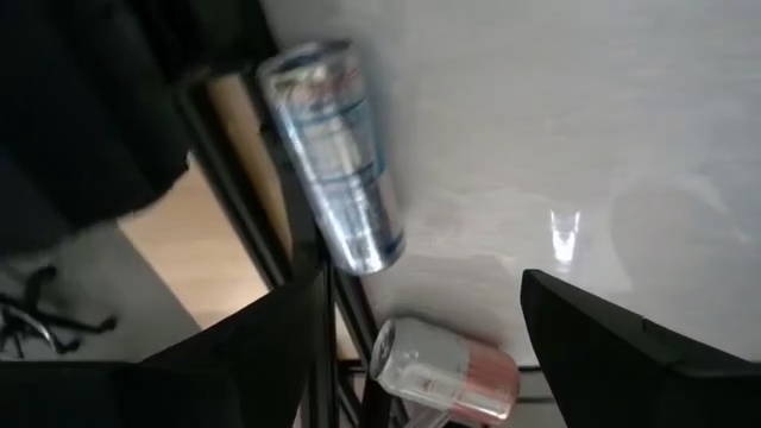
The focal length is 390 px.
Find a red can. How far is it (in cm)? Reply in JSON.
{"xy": [447, 371], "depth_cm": 30.9}
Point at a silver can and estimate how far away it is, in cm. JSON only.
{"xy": [333, 156], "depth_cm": 19.5}
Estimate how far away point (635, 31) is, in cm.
19.5
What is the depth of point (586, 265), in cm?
30.1
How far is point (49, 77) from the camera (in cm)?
8.6
